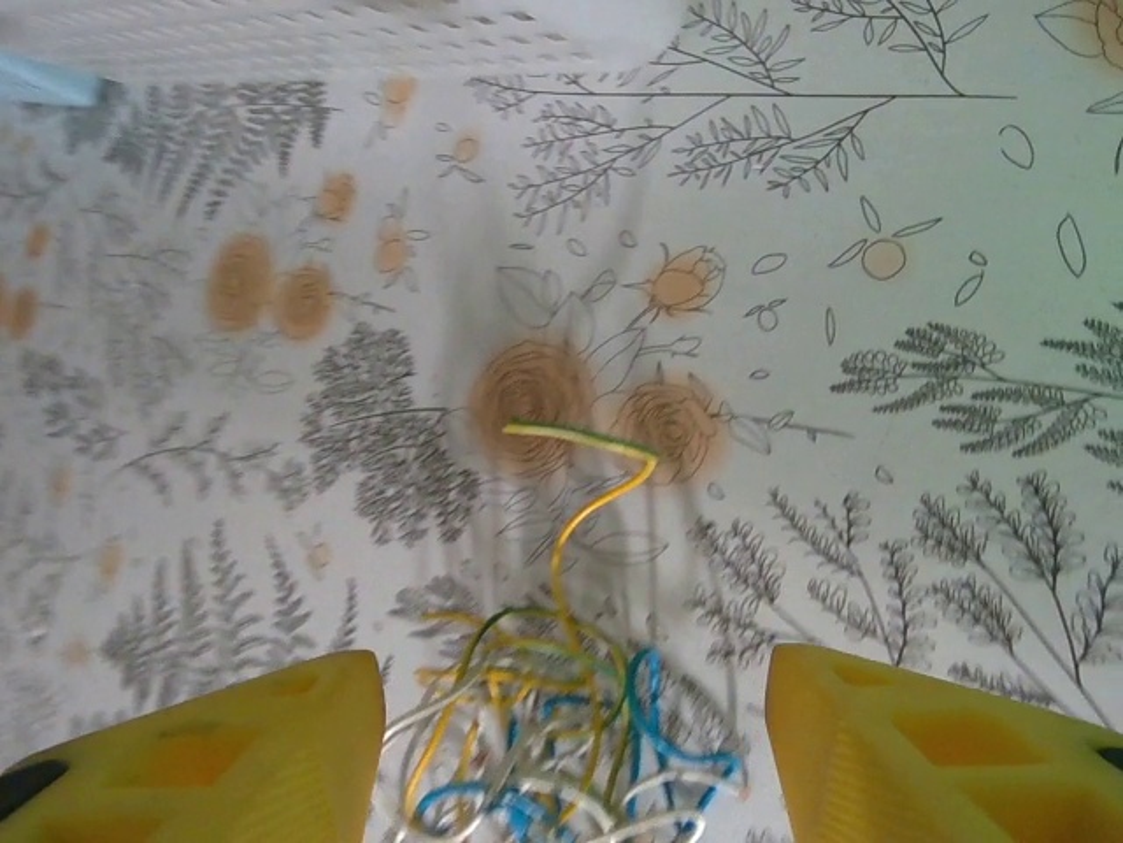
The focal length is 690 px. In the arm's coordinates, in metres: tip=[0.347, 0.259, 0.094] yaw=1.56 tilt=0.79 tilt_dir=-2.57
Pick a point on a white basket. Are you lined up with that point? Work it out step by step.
White basket: pixel (118, 39)
Going straight down, the gripper lands at: (734, 628)
Gap right in the image ≈ -0.168 m
Gap up in the image ≈ 0.182 m
Image right, in the arm's axes = (cos(yaw), sin(yaw)) = (cos(1.56), sin(1.56)) = (0.011, 1.000)
Image up, in the arm's axes = (-sin(yaw), cos(yaw)) = (-1.000, 0.011)
Move = gap right × image right + gap up × image up = -0.168 × (0.011, 1.000) + 0.182 × (-1.000, 0.011) = (-0.184, -0.166) m
New position = tip + move = (0.347, 0.259) + (-0.184, -0.166) = (0.163, 0.093) m
Distance to move = √((-0.184)² + (-0.166)²) = 0.248 m
Lined up (within 0.02 m)? 0.248 ≥ 0.02, so no
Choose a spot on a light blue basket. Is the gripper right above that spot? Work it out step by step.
Light blue basket: pixel (64, 79)
Going straight down, the gripper lands at: (734, 628)
Gap right in the image ≈ -0.298 m
Gap up in the image ≈ 0.244 m
Image right, in the arm's axes = (cos(yaw), sin(yaw)) = (cos(1.56), sin(1.56)) = (0.011, 1.000)
Image up, in the arm's axes = (-sin(yaw), cos(yaw)) = (-1.000, 0.011)
Move = gap right × image right + gap up × image up = -0.298 × (0.011, 1.000) + 0.244 × (-1.000, 0.011) = (-0.247, -0.295) m
New position = tip + move = (0.347, 0.259) + (-0.247, -0.295) = (0.100, -0.036) m
Distance to move = √((-0.247)² + (-0.295)²) = 0.385 m
Lined up (within 0.02 m)? 0.385 ≥ 0.02, so no
